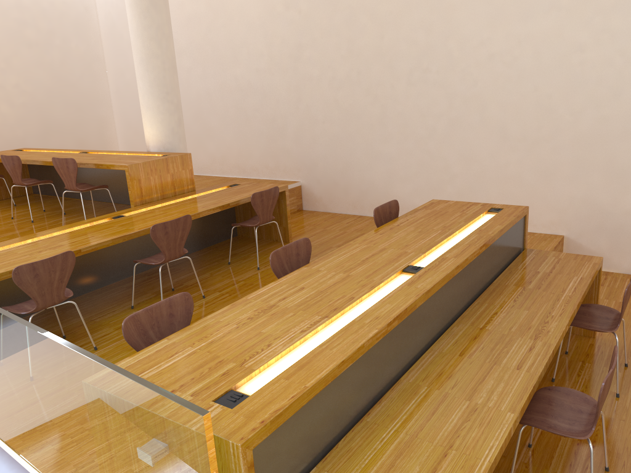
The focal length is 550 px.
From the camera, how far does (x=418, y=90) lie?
19.0 feet

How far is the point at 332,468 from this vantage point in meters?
1.91

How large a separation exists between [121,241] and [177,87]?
241 cm

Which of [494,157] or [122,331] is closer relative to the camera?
[122,331]

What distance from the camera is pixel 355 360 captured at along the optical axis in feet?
6.87

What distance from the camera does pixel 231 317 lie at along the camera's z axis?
2449 mm

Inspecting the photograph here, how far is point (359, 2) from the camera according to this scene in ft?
19.4

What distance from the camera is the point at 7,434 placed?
2.60m

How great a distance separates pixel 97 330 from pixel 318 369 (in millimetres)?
2460

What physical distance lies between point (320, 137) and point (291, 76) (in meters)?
0.82

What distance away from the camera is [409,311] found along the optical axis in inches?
97.1

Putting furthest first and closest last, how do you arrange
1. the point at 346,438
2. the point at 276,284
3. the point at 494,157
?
the point at 494,157 → the point at 276,284 → the point at 346,438

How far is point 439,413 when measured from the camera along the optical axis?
2.18m

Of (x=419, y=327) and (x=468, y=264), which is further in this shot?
(x=468, y=264)

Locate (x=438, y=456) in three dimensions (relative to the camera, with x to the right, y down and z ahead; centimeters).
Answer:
(44, 78, 194)

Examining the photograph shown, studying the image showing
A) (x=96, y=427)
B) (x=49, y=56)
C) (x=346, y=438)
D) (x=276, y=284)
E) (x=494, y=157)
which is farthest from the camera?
(x=49, y=56)

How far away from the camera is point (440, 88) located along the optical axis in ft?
18.5

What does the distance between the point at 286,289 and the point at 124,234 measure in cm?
180

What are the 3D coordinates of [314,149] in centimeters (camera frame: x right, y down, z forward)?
(-1, -107, 675)

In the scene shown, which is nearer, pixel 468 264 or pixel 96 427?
pixel 96 427

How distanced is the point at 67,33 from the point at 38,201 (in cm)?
286

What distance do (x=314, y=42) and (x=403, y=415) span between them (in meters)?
5.13

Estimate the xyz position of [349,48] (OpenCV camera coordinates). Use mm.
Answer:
(376, -2103, 6126)
